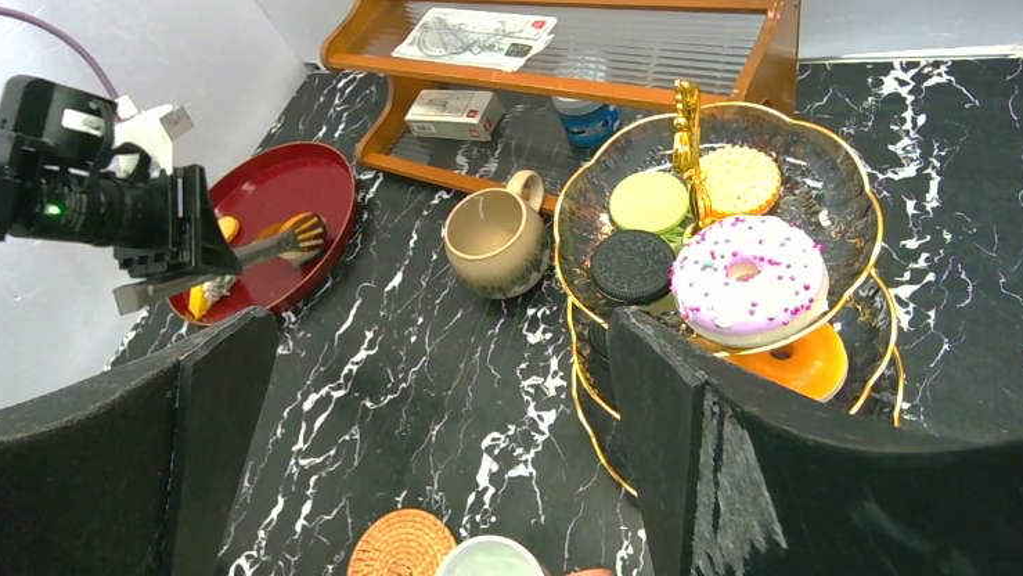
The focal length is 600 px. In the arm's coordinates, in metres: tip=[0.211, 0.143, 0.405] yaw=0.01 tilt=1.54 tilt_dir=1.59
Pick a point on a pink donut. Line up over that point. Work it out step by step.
Pink donut: at (750, 281)
Where the gripper would land: below the picture
Error right in the picture ≈ 0.091 m
Error up in the picture ≈ 0.074 m
Picture right, in the arm's axes = (cos(yaw), sin(yaw)) = (cos(0.01), sin(0.01)) = (1.000, 0.010)
Picture up, in the arm's axes = (-sin(yaw), cos(yaw)) = (-0.010, 1.000)
Move = error right × picture right + error up × picture up = 0.091 × (1.000, 0.010) + 0.074 × (-0.010, 1.000) = (0.090, 0.075) m
New position = tip + move = (0.211, 0.143) + (0.090, 0.075) = (0.301, 0.218) m
Length of the move = √(0.090² + 0.075²) = 0.117 m
Lined up before moving (within 0.02 m)? 0.117 ≥ 0.02, so no
